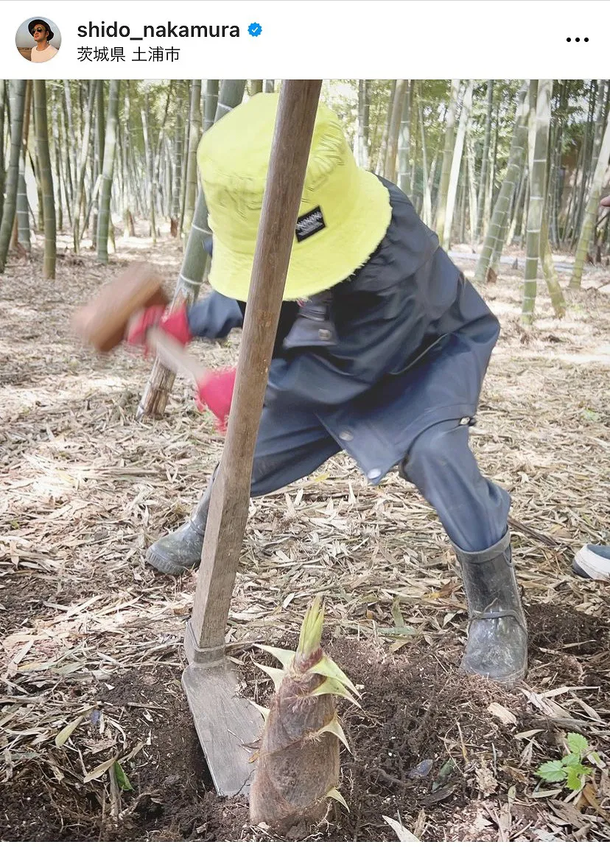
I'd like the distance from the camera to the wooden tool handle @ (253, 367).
Approx. 4 feet
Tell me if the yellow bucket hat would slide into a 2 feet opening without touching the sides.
Yes
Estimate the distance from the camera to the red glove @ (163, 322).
Approx. 5 feet
